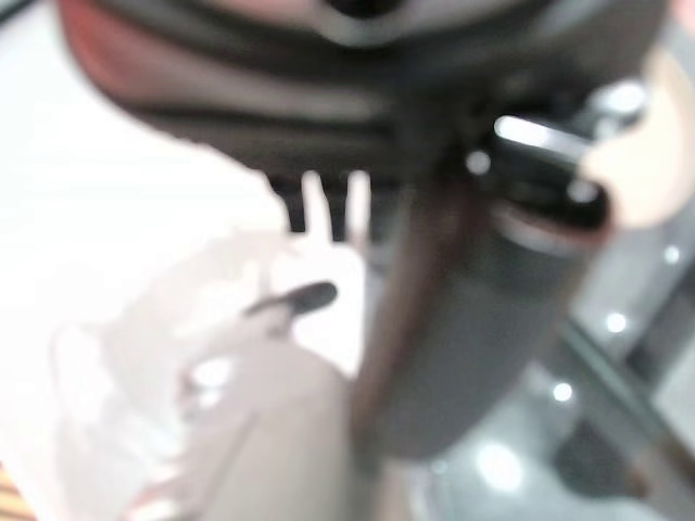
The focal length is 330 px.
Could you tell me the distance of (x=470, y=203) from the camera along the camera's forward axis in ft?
0.172

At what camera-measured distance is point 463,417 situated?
0.077m

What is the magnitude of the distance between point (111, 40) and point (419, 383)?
0.253ft

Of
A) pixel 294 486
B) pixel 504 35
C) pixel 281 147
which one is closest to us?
pixel 504 35

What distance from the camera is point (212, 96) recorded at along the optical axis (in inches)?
1.85

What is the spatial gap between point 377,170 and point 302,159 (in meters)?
0.015

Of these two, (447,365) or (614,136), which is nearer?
(614,136)

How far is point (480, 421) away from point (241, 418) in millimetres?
185

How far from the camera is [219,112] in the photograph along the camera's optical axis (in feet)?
0.165

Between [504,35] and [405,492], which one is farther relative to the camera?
[405,492]

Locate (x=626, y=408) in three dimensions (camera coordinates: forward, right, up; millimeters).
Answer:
(271, 217, -111)

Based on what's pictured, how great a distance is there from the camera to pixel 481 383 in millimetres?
68

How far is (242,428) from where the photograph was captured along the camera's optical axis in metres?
0.188

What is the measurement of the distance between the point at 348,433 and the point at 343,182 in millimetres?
107

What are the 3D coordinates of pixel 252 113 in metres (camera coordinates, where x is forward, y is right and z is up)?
(0.050, -0.017, 0.024)

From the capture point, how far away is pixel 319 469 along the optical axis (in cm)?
14.1

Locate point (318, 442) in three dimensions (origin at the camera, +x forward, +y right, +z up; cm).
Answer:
(14.7, -2.0, -7.5)

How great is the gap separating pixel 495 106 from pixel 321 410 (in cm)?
14.7

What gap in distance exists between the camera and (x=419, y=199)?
0.062 metres

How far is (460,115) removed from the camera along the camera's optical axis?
0.044 meters

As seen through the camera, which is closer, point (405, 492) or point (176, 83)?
point (176, 83)

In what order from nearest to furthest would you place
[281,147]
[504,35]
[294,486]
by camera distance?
[504,35]
[281,147]
[294,486]

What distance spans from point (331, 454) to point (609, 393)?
0.817 feet
